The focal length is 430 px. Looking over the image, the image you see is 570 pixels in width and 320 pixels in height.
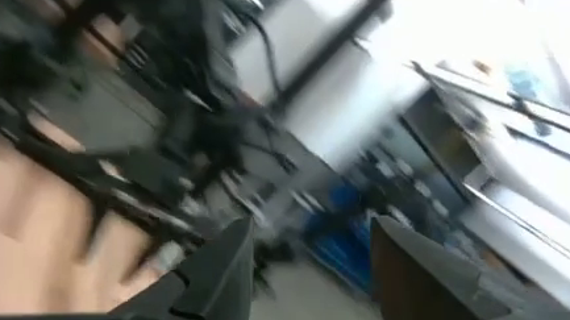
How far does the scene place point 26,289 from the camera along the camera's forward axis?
1.573 feet

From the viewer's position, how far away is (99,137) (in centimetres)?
327.0

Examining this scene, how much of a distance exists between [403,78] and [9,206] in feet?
15.167

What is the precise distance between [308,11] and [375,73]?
40.84 inches

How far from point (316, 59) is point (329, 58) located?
0.025m

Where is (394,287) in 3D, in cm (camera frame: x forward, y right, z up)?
(8.9, 2.3, -2.7)

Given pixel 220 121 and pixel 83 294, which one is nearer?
pixel 220 121

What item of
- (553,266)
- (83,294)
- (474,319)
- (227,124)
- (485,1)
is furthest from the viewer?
(553,266)

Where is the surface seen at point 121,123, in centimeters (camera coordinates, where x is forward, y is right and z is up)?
(381.6, -147.2, 33.2)

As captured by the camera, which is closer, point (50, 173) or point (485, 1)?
point (50, 173)

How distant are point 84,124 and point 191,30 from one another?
10.123 ft

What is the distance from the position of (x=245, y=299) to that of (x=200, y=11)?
0.492 metres

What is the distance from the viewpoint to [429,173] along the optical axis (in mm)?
5280

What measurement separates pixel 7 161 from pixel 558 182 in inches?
202.71

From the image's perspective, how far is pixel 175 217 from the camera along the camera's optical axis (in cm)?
46.4

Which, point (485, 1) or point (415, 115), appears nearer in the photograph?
point (485, 1)

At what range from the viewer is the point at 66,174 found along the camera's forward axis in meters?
0.737

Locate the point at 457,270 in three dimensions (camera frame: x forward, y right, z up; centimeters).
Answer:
(7.5, 3.0, -1.9)

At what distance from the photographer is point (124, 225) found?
776 mm

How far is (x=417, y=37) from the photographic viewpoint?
4072 millimetres

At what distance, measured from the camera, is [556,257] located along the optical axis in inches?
183.84

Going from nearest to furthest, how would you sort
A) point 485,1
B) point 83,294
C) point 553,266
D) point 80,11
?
point 83,294, point 80,11, point 485,1, point 553,266

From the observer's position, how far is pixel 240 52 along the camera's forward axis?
4900 millimetres
